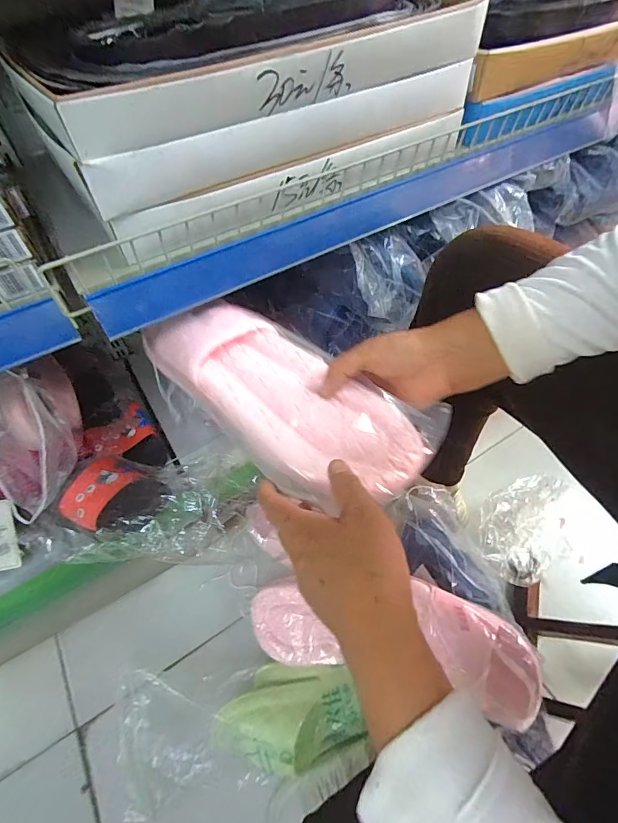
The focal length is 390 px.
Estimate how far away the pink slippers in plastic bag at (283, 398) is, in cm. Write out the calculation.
Endpoints: (142, 334), (423, 471)
Actual size ~ 29.6 cm
Apparent size = sqrt((423 - 142)**2 + (471 - 334)**2) = 313 px
Depth = focal length * actual size / apparent size = 390 * 29.6 / 313 = 36.9 cm
